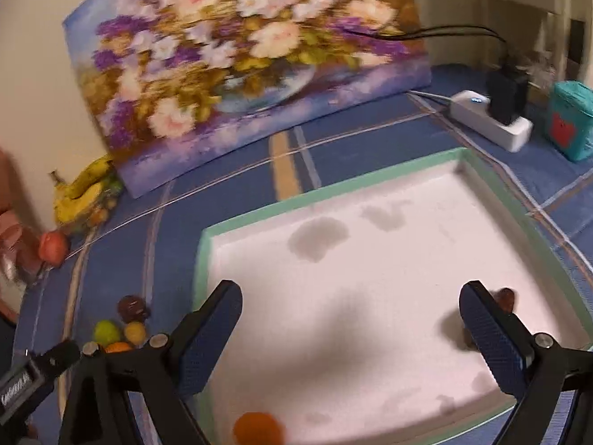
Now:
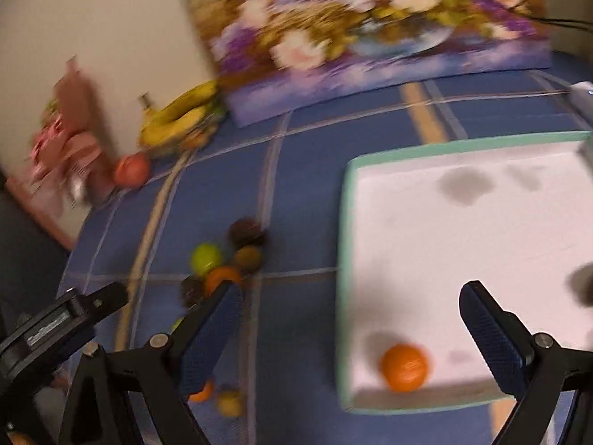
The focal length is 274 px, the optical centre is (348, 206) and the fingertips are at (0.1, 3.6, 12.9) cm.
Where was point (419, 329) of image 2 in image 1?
[270, 396]
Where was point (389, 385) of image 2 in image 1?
out of view
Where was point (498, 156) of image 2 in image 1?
[355, 198]
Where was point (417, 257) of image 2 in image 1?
[267, 323]
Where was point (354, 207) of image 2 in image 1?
[206, 279]
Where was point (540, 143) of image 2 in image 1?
[404, 174]
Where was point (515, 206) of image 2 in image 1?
[374, 250]
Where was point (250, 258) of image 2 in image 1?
[134, 333]
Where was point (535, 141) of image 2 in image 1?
[398, 173]
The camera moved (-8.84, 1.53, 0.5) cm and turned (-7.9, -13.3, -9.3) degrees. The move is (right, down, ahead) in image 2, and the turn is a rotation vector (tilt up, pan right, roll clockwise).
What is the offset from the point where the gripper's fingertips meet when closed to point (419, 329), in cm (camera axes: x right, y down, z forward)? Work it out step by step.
Same point in image 1: (270, 396)
Lens distortion: too large to triangulate
Estimated depth ≈ 19.0 cm
Right of the camera ≈ 5.4 cm
Down from the camera ≈ 9.4 cm
Offset = (right, down, depth) - fingertips = (5.4, 9.4, 19.0) - (0.1, 3.6, 12.9) = (5.3, 5.8, 6.1) cm
Between the fingers? no
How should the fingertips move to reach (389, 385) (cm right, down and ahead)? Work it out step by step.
Same point in image 1: out of view, so can't triangulate
Estimated depth ≈ 15.3 cm
Right of the camera ≈ 2.7 cm
Down from the camera ≈ 11.9 cm
Offset = (right, down, depth) - fingertips = (2.7, 11.9, 15.3) - (0.1, 3.6, 12.9) = (2.6, 8.3, 2.4) cm
Between the fingers? no
